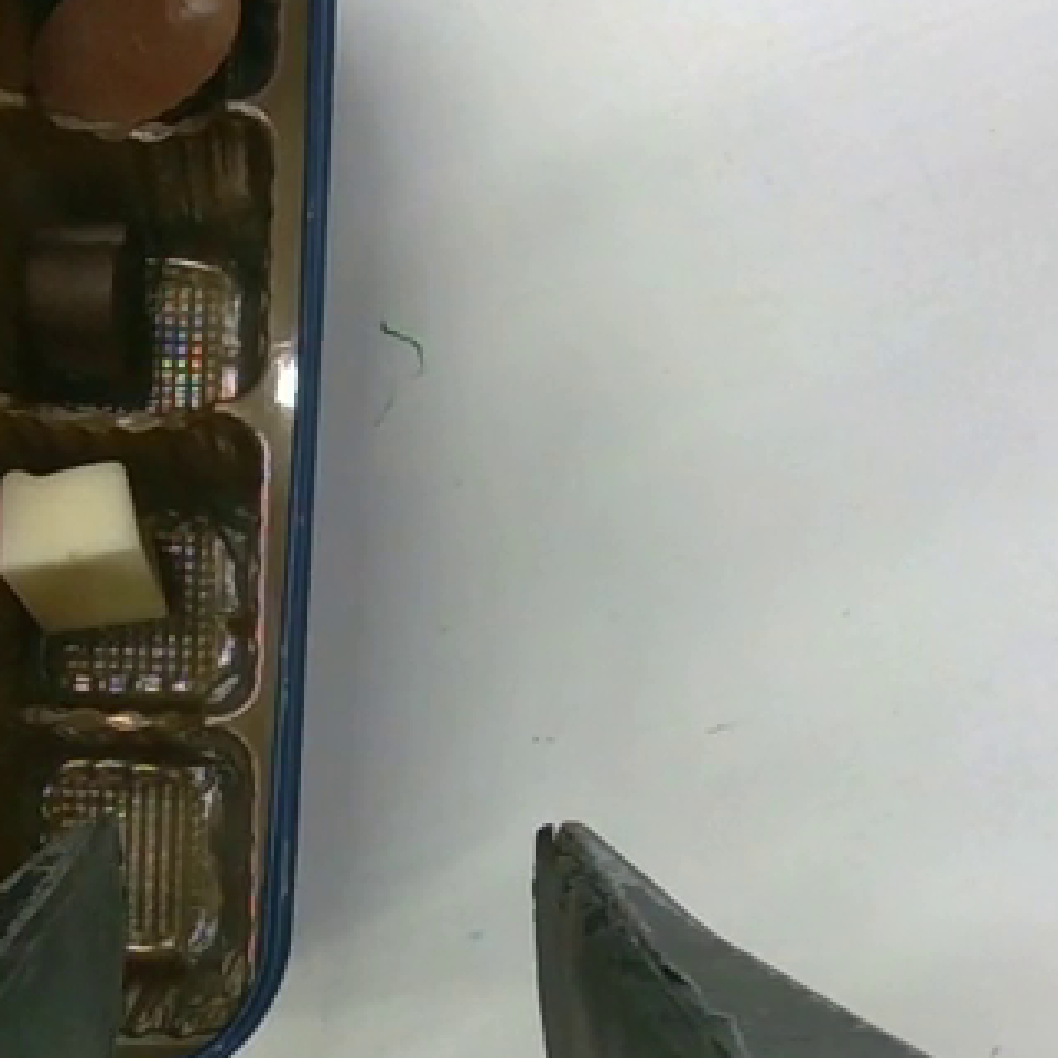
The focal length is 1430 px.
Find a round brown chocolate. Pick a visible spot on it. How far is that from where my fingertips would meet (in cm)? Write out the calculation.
Where the fingertips would meet: pixel (324, 850), depth ≈ 15.0 cm
Round brown chocolate: pixel (137, 38), depth ≈ 21.0 cm
Ahead = object depth - fingertip depth = 21.0 - 15.0 = 6.0 cm
Right of the fingertips ≈ -2.8 cm
Down from the fingertips ≈ -11.3 cm
Total distance = sqrt(ahead^2 + right^2 + down^2) = sqrt(6.0^2 + (-2.8)^2 + (-11.3)^2) = 13.1 cm
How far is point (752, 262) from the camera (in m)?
0.252
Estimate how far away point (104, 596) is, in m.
0.211
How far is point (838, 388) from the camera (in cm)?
25.1
